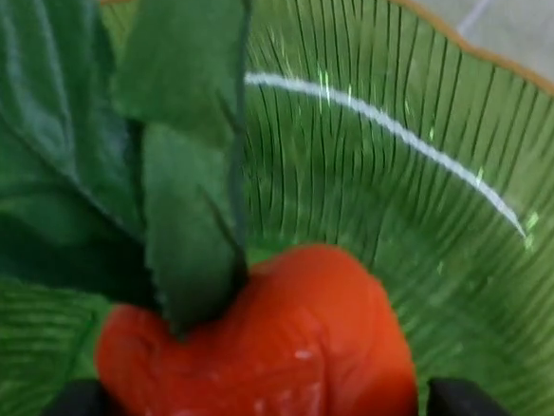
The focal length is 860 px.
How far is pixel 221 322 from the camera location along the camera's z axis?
3.78 inches

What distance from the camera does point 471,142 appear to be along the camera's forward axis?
24.5cm

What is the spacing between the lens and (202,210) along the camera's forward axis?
0.091 m

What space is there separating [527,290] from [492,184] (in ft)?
0.099

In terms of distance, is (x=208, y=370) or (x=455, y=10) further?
(x=455, y=10)

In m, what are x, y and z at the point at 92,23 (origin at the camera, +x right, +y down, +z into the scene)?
(-0.018, -0.018, 0.085)

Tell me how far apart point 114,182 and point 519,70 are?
0.590 feet

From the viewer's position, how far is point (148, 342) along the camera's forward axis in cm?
9.7

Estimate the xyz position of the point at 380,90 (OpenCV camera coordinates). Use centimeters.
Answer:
(3.1, -3.5, 26.1)

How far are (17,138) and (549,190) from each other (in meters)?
0.176

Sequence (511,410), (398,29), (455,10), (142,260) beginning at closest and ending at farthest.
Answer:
(142,260) → (511,410) → (398,29) → (455,10)

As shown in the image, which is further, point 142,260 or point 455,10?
point 455,10

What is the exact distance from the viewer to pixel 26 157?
0.086 m

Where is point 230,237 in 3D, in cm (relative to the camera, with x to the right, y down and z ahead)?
(-0.5, 0.3, 9.5)

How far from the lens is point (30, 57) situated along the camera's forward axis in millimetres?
83

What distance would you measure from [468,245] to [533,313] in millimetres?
26

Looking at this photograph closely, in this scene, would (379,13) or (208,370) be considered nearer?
(208,370)

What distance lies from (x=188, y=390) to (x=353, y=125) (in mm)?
179

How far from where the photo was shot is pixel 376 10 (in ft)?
0.848

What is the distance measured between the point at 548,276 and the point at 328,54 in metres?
0.092

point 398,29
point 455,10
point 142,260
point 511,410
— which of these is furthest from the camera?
point 455,10

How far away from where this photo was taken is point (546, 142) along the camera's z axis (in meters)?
0.233

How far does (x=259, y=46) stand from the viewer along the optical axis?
26.6 cm
